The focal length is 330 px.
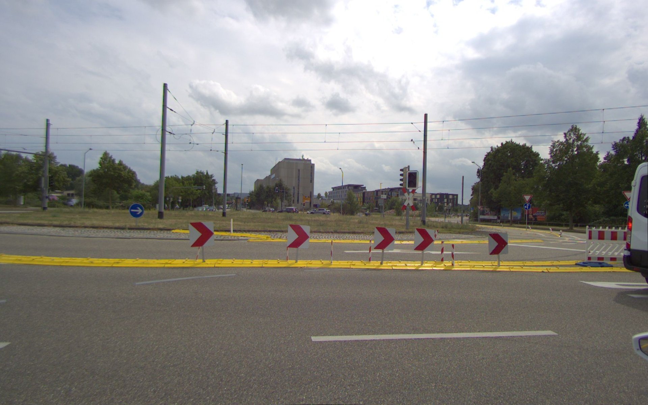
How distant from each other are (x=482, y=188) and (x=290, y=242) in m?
67.6

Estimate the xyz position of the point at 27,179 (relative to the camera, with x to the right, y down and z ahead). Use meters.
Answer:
(-46.64, -3.76, 51.84)

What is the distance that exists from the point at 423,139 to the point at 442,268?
20.3 metres

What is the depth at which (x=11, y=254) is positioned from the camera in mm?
8064

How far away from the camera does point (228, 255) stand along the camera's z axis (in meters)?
8.67

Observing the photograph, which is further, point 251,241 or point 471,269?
point 251,241

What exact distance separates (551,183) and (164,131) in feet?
150

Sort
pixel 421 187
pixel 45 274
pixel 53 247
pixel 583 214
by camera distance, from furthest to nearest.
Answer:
pixel 583 214, pixel 421 187, pixel 53 247, pixel 45 274

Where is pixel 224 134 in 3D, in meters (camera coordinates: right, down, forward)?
(-9.41, -6.23, 30.80)

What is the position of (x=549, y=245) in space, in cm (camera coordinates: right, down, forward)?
(960, 168, 1428)

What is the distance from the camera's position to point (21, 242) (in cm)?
1006

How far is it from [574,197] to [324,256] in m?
45.4

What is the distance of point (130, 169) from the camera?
63.0m

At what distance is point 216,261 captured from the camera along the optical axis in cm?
785

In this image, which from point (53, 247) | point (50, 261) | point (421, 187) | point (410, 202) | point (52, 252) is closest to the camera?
point (50, 261)

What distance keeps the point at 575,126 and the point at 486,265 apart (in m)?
48.7

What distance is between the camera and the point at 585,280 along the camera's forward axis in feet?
24.2

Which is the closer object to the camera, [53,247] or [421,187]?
[53,247]

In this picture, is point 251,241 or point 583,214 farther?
point 583,214

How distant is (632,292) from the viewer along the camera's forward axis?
640 cm

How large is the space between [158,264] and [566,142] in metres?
51.8

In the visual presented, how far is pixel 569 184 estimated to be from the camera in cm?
4279

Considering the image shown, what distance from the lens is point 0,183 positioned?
55832 mm
